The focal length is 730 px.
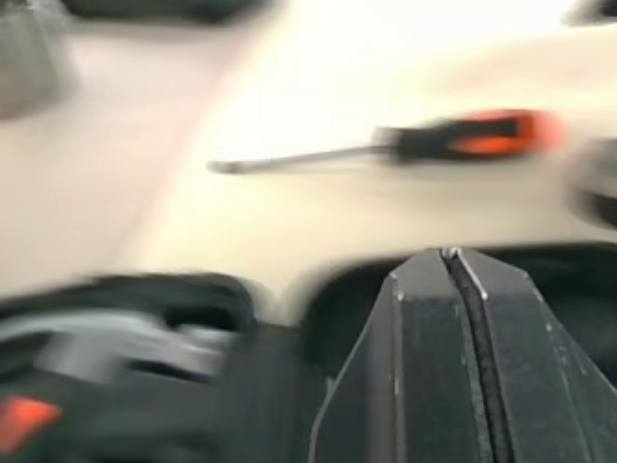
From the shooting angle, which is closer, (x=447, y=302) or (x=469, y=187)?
(x=447, y=302)

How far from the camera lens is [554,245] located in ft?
0.90

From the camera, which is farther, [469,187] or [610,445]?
[469,187]

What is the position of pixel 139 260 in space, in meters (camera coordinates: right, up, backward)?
(-0.082, -0.014, -0.371)

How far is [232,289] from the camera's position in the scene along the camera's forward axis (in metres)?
0.29

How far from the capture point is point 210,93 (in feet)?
1.69

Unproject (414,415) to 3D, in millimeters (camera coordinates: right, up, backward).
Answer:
(9, -16, -61)

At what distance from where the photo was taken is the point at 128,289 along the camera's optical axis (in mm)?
300

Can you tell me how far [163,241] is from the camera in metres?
0.38

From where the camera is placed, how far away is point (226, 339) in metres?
0.27

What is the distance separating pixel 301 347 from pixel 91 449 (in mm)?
75

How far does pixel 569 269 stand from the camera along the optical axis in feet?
0.89

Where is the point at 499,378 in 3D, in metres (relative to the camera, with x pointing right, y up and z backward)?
(0.017, -0.013, -0.064)

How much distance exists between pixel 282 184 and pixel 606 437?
34.7cm

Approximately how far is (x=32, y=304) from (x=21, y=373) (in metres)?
0.03

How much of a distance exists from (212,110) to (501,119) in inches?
7.94

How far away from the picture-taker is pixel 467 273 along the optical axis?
78 mm

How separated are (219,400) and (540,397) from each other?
0.20 meters

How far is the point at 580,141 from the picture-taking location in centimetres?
38.2

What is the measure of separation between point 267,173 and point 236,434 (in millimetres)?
208
